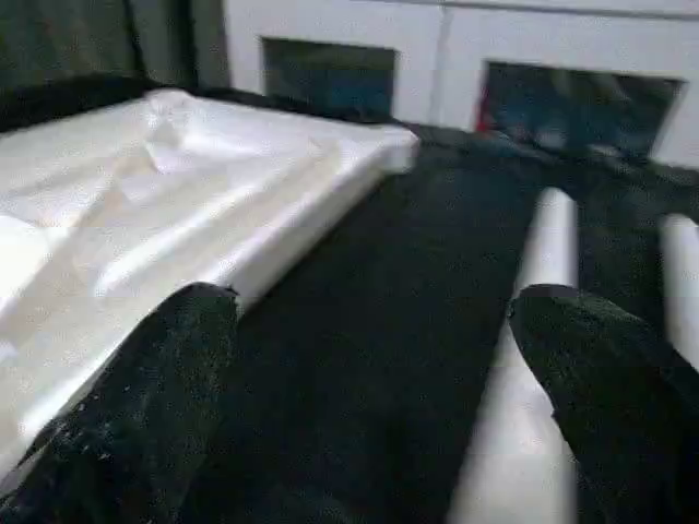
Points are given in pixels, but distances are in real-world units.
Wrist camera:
1. Kindly provide the distance between point (581, 368) and point (145, 359). Round it.
0.08 m
2. Please tell me the depth of point (161, 490) as seen from the camera. Round it.
0.06 m
3. Could you estimate how far point (145, 359) is from the camera? Round it.
0.07 m
4. Estimate the camera's range to point (663, 371). Round it.
0.06 m
